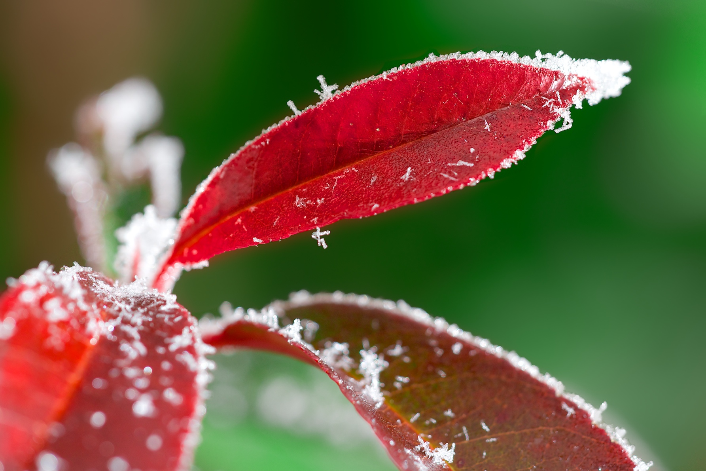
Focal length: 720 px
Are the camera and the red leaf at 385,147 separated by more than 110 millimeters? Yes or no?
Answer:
no
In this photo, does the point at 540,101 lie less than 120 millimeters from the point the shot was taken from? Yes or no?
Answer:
yes
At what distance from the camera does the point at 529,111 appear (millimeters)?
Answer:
Roughly 73 millimeters.
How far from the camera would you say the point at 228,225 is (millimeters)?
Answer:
I'd say 82 millimeters.
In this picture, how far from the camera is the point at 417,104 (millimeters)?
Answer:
That's 75 millimeters.
